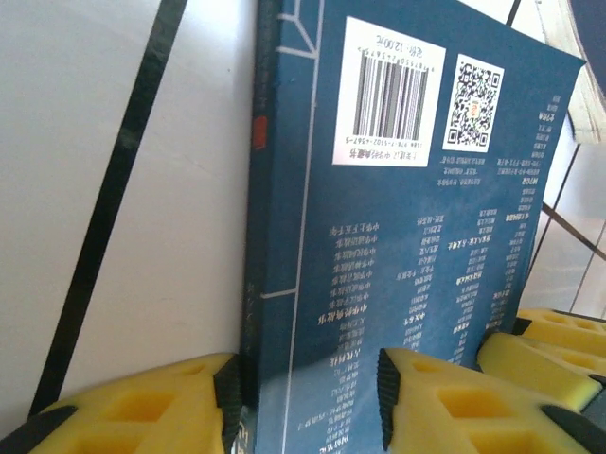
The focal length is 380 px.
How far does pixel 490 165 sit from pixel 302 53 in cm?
7.9

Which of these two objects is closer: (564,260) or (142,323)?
(142,323)

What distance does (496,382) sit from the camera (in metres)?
0.072

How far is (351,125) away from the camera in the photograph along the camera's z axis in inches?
3.16

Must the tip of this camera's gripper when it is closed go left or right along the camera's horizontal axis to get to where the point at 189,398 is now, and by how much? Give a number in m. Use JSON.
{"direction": "left", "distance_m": 0.021}

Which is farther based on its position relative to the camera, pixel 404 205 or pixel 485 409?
pixel 404 205

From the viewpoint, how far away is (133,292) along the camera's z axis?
6.8cm

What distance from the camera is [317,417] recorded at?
0.099m

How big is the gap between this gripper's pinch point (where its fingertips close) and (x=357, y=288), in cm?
2.3

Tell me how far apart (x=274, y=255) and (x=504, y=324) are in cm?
13.0

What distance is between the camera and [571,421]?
2.36 inches

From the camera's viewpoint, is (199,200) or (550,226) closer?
(199,200)

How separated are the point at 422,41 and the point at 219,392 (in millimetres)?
90

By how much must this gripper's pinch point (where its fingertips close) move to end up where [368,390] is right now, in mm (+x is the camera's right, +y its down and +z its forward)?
(18, 13, 16)

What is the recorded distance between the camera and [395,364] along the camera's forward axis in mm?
80

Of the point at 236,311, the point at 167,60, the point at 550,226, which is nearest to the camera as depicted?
the point at 167,60

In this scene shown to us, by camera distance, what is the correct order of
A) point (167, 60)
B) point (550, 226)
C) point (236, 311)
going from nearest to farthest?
1. point (167, 60)
2. point (236, 311)
3. point (550, 226)

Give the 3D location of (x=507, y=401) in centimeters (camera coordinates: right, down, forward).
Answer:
(3.6, 3.0, 6.5)

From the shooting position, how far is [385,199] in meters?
0.092

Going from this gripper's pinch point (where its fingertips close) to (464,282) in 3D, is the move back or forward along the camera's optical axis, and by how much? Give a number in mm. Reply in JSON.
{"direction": "forward", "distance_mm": 35}

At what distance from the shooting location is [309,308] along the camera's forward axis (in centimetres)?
8.6

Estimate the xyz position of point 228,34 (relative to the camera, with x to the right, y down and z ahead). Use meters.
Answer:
(-0.013, -0.035, 0.067)

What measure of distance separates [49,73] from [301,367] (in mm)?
76

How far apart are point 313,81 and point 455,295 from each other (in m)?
0.090

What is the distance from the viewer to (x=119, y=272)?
66mm

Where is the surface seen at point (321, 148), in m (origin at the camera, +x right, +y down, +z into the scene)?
(0.004, -0.017, 0.077)
